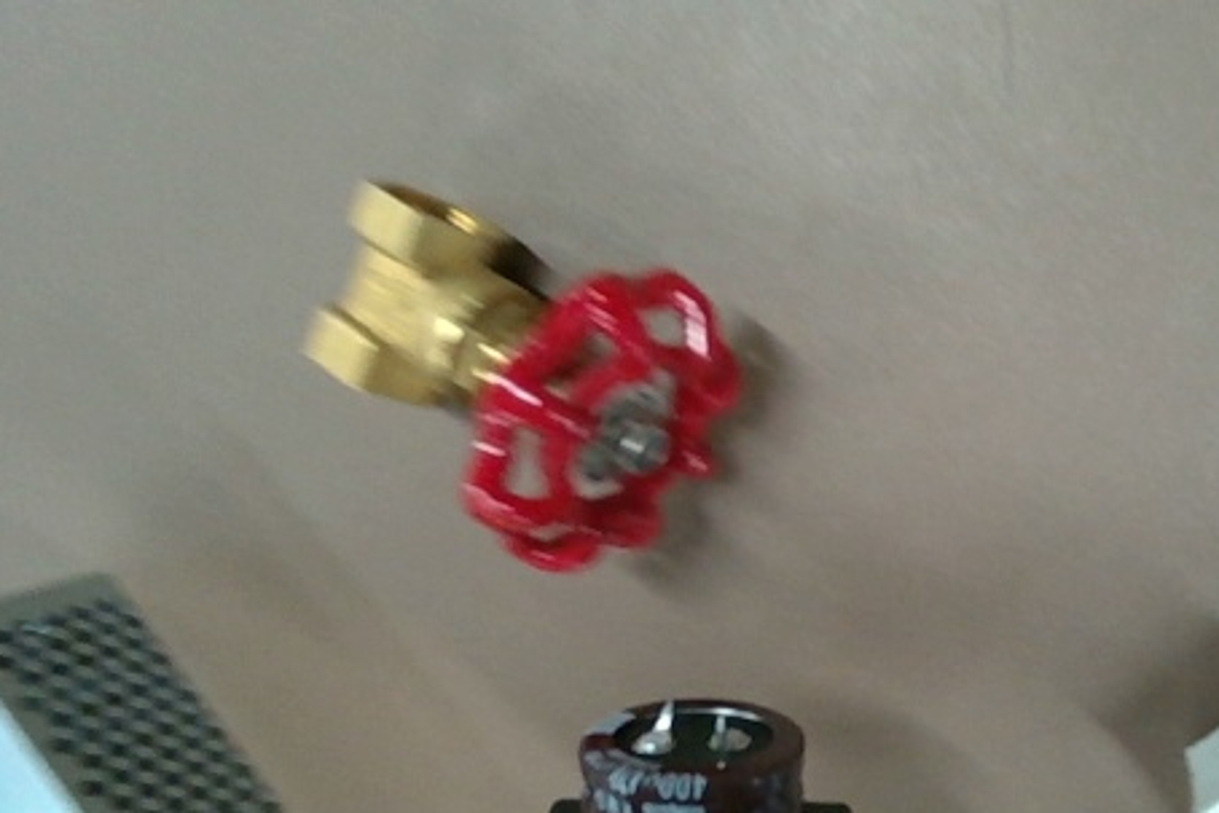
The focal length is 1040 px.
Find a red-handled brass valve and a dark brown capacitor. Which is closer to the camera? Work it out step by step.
Red-handled brass valve: at (597, 387), depth ≈ 15.0 cm
Dark brown capacitor: at (691, 800), depth ≈ 12.9 cm
Compare the depths: 12.9 < 15.0
Closer: dark brown capacitor
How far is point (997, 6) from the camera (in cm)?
16.3
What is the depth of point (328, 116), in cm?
19.9
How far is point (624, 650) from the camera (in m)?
0.200
